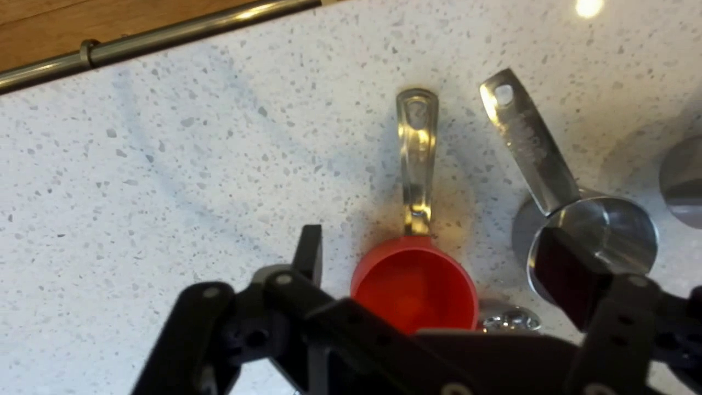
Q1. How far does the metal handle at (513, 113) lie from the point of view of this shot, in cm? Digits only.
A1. 17.2

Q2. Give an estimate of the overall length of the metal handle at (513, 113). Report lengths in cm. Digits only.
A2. 6.7

